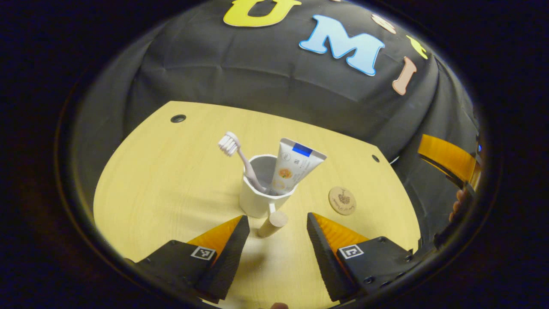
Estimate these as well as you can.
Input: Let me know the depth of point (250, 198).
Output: 18 centimeters from the camera.
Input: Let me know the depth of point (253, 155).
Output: 37 centimeters from the camera.
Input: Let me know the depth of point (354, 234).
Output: 8 centimeters from the camera.
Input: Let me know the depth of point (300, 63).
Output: 49 centimeters from the camera.
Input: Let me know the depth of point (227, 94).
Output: 61 centimeters from the camera.
